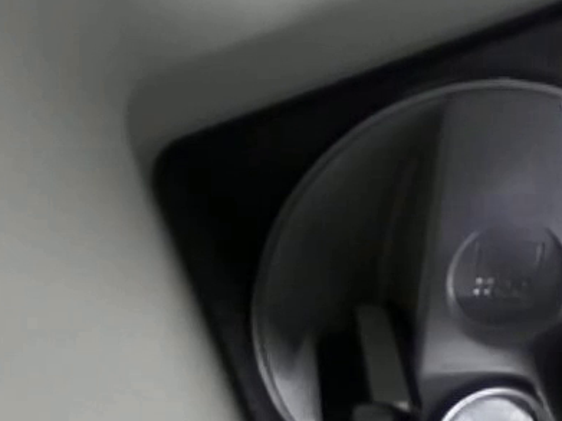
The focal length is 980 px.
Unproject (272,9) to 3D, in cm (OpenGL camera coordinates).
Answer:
(-0.1, 3.1, -15.2)

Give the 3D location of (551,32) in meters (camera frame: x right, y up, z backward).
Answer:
(0.043, 0.028, -0.156)

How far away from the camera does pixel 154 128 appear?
15.5 centimetres

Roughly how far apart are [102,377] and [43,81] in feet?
0.171

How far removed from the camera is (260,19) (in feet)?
0.498

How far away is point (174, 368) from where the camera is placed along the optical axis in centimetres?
17.0

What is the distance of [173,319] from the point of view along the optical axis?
167 millimetres

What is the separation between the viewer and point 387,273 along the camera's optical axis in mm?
165

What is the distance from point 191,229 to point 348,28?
40mm

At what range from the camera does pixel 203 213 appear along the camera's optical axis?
15.7 centimetres

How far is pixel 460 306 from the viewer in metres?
0.158

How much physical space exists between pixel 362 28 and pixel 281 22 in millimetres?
13

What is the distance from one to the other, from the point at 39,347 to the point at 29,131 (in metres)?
0.037

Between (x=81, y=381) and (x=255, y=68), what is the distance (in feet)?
0.201

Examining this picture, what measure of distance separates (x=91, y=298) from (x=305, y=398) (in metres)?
0.041

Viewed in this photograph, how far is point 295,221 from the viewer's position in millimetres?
159

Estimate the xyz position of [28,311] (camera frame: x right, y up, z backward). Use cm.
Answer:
(-4.2, -1.7, -16.2)

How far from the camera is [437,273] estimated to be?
0.157m
